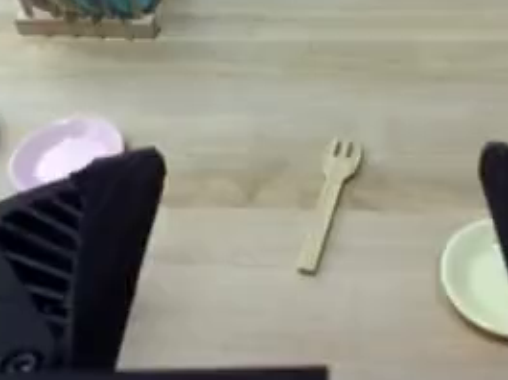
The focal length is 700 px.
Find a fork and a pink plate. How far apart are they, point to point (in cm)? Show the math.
Fork: at (332, 204), depth ≈ 44.8 cm
Pink plate: at (60, 150), depth ≈ 50.0 cm
Gap across the image ≈ 19.5 cm
Depth gap = 50.0 − 44.8 = 5.2 cm
Straight-line distance = √(gap across the image² + depth gap²) = √(19.5² + 5.2²) = 20.2 cm
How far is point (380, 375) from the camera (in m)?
0.37
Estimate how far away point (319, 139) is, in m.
0.50
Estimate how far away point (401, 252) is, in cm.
42.4
